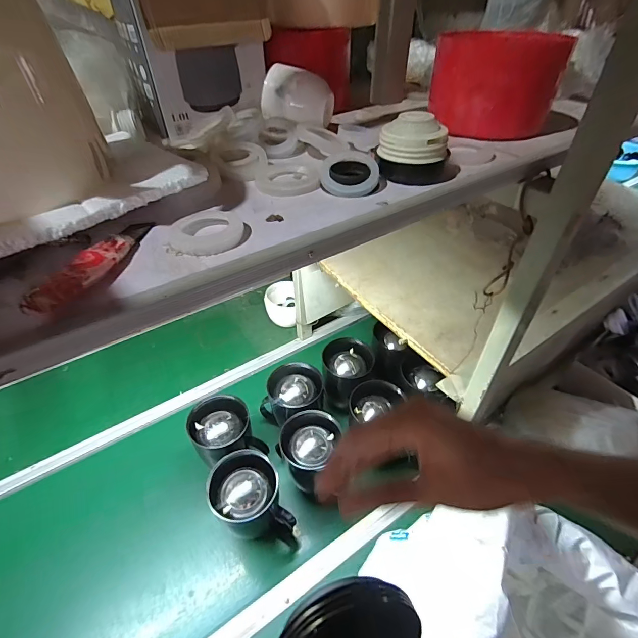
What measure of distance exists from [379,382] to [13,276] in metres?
0.674

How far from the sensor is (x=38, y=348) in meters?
0.210

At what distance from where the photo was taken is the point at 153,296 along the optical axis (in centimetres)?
23.1

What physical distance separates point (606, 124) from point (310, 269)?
745mm

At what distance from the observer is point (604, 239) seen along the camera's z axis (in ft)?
3.344

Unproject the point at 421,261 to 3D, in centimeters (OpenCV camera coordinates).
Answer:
(26.9, -14.9, 95.4)

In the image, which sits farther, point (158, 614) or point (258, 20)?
point (158, 614)

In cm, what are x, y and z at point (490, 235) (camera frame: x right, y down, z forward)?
(48.1, -23.5, 102.1)

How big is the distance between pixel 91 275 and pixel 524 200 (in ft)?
1.403

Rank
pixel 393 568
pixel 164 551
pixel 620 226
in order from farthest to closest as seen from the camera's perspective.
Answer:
pixel 620 226 > pixel 164 551 > pixel 393 568

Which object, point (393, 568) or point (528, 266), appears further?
point (393, 568)

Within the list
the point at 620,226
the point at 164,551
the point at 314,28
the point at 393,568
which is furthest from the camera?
the point at 620,226

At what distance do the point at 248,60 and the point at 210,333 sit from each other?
87.4cm

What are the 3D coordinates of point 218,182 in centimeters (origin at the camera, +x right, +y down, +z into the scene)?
(-9.9, -13.5, 35.8)

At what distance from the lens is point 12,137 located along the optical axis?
27.8cm

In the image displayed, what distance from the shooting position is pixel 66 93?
297mm

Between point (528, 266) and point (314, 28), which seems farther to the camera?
point (314, 28)

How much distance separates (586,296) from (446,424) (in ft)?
2.752

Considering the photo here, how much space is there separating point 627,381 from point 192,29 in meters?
1.115

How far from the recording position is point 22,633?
653mm

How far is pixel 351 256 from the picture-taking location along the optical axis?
97.3 centimetres

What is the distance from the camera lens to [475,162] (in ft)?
1.342

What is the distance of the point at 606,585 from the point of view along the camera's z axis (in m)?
0.501
